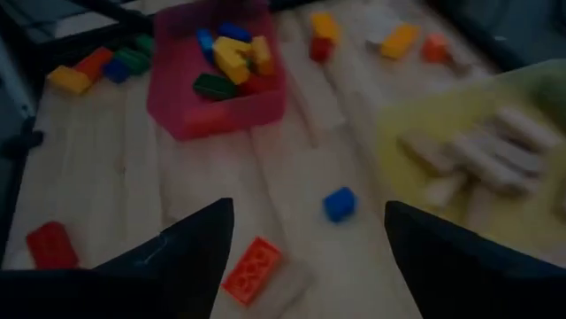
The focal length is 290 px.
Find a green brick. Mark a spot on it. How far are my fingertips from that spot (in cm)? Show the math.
Where the fingertips would meet: at (313, 209), depth ~ 10.9 cm
Green brick: at (213, 87), depth ~ 43.7 cm
Ahead = object depth - fingertip depth = 43.7 - 10.9 = 32.8 cm
Right of the fingertips ~ -12.0 cm
Down from the fingertips ~ -13.0 cm
Straight-line distance = sqrt(ahead**2 + right**2 + down**2) = sqrt(32.8**2 + (-12.0)**2 + (-13.0)**2) = 37.3 cm
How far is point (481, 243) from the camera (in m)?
0.070
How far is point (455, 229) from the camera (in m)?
0.078
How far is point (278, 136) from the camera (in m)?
0.407
